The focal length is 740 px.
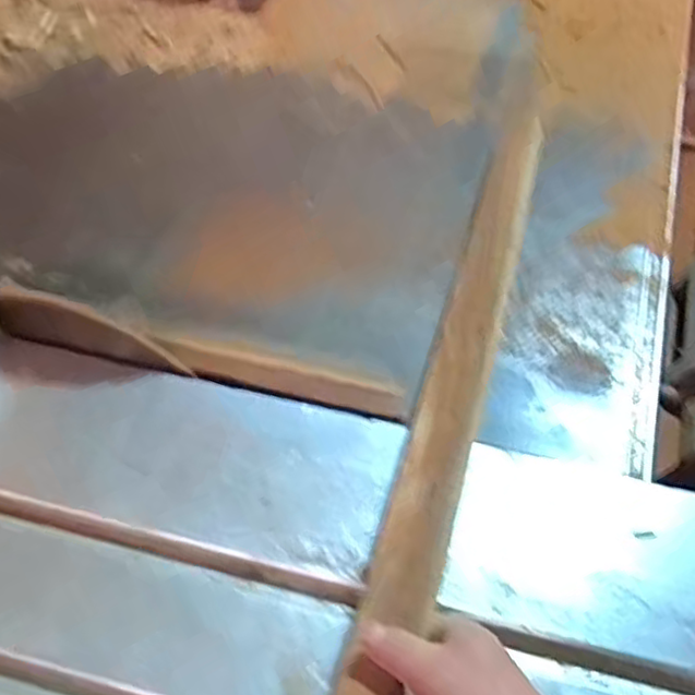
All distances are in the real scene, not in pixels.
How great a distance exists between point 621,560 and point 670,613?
4.9 cm

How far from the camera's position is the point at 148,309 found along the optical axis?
27.11 inches

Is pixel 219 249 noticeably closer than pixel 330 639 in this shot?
No

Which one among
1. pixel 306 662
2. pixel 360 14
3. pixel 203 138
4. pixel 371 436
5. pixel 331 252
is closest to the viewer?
pixel 306 662

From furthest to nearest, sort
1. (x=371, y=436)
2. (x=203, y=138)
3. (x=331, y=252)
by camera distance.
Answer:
(x=203, y=138) > (x=331, y=252) > (x=371, y=436)

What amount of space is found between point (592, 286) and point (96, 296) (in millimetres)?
459

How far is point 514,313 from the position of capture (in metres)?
0.664

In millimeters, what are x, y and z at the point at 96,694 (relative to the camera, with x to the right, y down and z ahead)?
(-167, 233, 486)

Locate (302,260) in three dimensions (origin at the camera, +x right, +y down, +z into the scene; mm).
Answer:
(-40, -80, 721)

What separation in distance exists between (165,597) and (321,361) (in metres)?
0.231

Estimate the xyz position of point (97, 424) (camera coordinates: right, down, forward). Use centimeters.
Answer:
(-20.4, 6.7, 62.3)

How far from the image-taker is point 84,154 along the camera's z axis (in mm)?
854

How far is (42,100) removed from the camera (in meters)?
0.915

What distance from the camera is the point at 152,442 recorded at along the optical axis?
1.990ft

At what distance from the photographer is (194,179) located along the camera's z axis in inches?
31.84

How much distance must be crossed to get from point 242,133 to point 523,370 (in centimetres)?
42.5

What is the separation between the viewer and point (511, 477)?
560 millimetres

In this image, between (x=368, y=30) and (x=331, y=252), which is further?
(x=368, y=30)

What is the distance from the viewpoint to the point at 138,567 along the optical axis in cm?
54.3

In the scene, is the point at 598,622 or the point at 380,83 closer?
the point at 598,622

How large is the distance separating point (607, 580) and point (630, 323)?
0.250m

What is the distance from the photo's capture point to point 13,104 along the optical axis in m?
0.910

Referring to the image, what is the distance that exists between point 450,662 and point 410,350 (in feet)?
0.997
